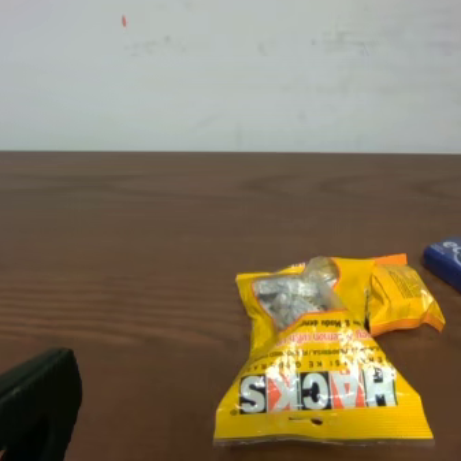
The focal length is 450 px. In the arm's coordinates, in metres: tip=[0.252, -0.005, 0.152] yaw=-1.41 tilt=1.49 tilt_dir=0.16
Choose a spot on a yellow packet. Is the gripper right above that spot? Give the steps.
Yellow packet: pixel (320, 390)
Spot straight below the gripper: below the picture
Gap right in the picture ~ 0.025 m
Gap up in the picture ~ 0.095 m
Picture right, in the arm's axes = (cos(yaw), sin(yaw)) = (cos(-1.41), sin(-1.41)) = (0.160, -0.987)
Picture up, in the arm's axes = (-sin(yaw), cos(yaw)) = (0.987, 0.160)
Move = gap right * picture right + gap up * picture up = 0.025 * (0.160, -0.987) + 0.095 * (0.987, 0.160) = (0.098, -0.009) m
New position = tip + move = (0.252, -0.005) + (0.098, -0.009) = (0.350, -0.014) m
Length of the move = sqrt(0.098**2 + (-0.009)**2) = 0.098 m
Lined up (within 0.02 m)? 0.098 >= 0.02, so no
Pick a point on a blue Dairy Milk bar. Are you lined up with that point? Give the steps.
Blue Dairy Milk bar: pixel (460, 263)
Spot straight below the gripper: below the picture
Gap right in the picture ~ 0.148 m
Gap up in the picture ~ 0.224 m
Picture right, in the arm's axes = (cos(yaw), sin(yaw)) = (cos(-1.41), sin(-1.41)) = (0.160, -0.987)
Picture up, in the arm's axes = (-sin(yaw), cos(yaw)) = (0.987, 0.160)
Move = gap right * picture right + gap up * picture up = 0.148 * (0.160, -0.987) + 0.224 * (0.987, 0.160) = (0.245, -0.110) m
New position = tip + move = (0.252, -0.005) + (0.245, -0.110) = (0.497, -0.115) m
Length of the move = sqrt(0.245**2 + (-0.110)**2) = 0.269 m
Lined up (within 0.02 m)? 0.269 >= 0.02, so no
